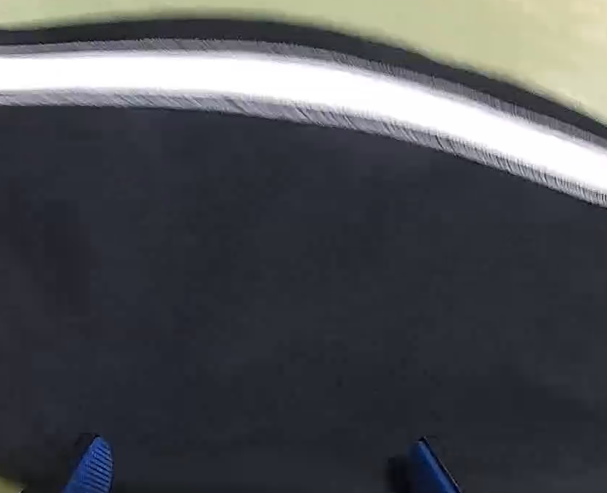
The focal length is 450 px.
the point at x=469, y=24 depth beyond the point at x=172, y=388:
26 centimeters.
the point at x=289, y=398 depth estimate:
12 centimeters.
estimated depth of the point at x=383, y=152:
19 centimeters.
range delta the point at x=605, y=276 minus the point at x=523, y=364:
3 centimeters.
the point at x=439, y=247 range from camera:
16 centimeters.
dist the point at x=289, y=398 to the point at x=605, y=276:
15 centimeters.
